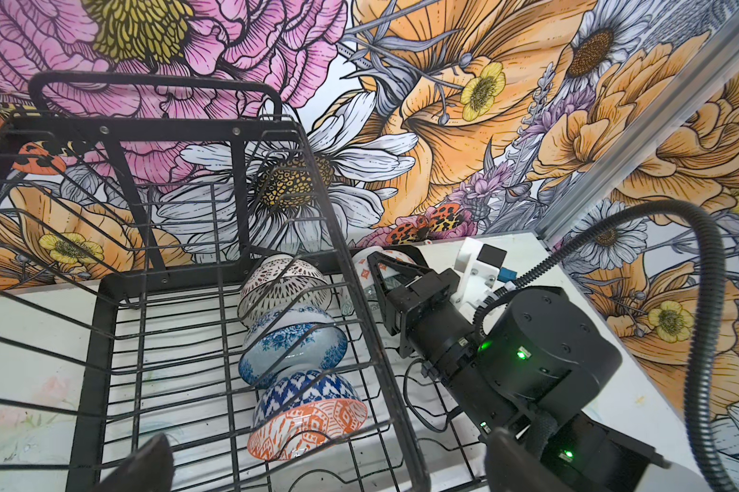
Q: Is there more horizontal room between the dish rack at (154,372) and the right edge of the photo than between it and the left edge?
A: yes
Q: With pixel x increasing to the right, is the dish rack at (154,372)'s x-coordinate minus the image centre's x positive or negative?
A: negative
